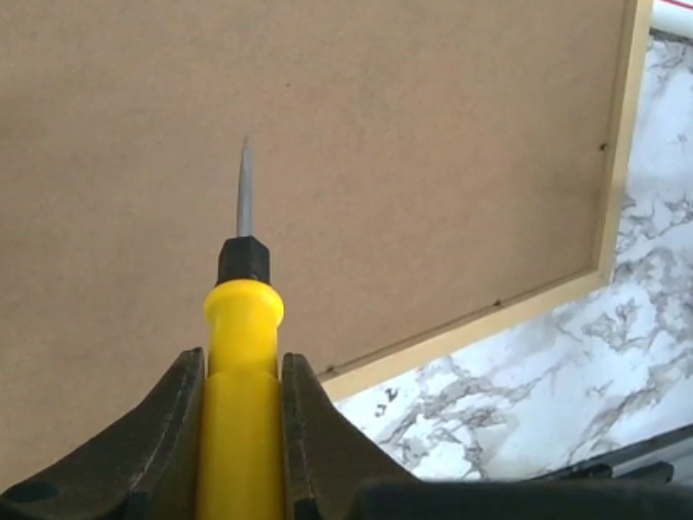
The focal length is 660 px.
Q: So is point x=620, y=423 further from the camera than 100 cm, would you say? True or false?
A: false
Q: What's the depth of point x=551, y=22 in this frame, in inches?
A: about 14.2 in
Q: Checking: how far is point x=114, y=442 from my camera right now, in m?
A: about 0.089 m
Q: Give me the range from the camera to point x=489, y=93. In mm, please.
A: about 349 mm
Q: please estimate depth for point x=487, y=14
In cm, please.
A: about 33.1 cm
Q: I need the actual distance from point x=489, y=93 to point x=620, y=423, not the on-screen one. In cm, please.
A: about 34.9 cm
